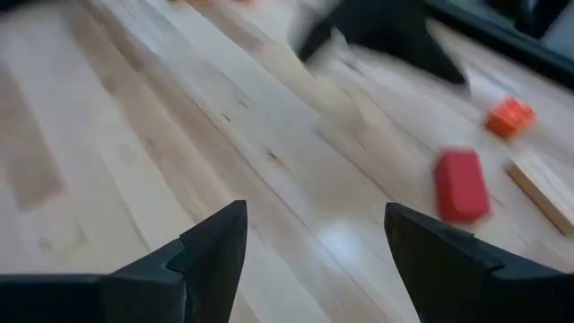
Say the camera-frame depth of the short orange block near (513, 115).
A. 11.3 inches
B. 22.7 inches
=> A
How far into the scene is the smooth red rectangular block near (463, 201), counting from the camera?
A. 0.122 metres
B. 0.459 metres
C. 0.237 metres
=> C
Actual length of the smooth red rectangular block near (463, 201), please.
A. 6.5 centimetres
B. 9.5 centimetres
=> A
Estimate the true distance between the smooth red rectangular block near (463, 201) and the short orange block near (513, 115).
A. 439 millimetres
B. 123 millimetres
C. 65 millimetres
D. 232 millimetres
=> B
